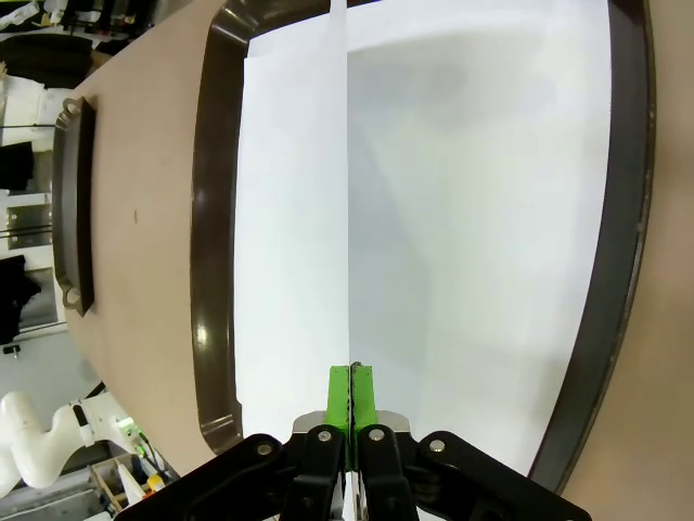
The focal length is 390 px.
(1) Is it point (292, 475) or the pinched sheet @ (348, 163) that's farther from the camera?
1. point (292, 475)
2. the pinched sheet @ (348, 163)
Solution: 2
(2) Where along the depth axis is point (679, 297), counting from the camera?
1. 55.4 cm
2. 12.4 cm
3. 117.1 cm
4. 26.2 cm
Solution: 2
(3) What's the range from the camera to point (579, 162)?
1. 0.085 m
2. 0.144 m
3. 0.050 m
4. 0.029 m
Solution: 2
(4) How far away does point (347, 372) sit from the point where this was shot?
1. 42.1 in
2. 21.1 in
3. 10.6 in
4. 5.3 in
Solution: 4
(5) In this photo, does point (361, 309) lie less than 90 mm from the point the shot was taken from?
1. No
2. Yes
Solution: 1
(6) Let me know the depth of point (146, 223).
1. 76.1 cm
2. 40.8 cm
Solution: 2
